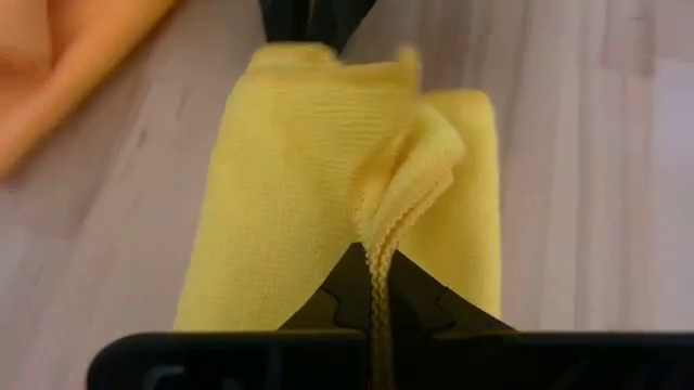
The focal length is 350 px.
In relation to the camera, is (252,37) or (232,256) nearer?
(232,256)

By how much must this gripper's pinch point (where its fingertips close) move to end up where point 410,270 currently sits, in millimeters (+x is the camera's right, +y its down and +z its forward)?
(5, -1, -24)

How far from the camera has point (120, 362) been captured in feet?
0.12

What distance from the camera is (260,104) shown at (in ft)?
0.38

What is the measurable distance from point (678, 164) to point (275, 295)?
0.602 ft

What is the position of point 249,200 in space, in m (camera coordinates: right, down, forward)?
(-0.031, 0.001, 0.114)

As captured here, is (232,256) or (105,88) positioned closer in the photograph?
(232,256)

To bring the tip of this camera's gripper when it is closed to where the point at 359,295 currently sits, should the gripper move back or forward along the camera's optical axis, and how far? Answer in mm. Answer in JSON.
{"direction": "back", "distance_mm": 38}

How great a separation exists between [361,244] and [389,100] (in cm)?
4.7

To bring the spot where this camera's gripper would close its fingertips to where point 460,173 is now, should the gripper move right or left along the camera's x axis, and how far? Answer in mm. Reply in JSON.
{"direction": "right", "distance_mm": 29}

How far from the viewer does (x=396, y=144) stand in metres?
0.11

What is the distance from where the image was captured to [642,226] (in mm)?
148

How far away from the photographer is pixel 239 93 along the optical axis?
0.393ft

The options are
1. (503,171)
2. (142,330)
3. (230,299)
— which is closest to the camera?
(230,299)

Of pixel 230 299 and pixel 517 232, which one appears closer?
pixel 230 299

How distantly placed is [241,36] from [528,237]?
0.503ft

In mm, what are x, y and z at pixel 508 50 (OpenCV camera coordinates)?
(77, -70, 167)

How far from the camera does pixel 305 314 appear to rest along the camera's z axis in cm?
6.3

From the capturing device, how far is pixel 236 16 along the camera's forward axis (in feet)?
0.54

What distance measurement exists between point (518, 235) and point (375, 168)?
0.240ft

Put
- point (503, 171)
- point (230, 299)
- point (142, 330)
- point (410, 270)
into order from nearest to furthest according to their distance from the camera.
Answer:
point (410, 270), point (230, 299), point (142, 330), point (503, 171)

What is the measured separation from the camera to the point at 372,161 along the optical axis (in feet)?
0.37

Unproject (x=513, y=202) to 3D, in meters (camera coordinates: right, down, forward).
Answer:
(0.070, 0.002, 0.148)

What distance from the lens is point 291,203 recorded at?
0.11 m

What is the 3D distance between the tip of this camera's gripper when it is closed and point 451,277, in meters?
0.03

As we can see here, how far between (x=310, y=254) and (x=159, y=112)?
0.10 m

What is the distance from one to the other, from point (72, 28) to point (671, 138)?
10.44 inches
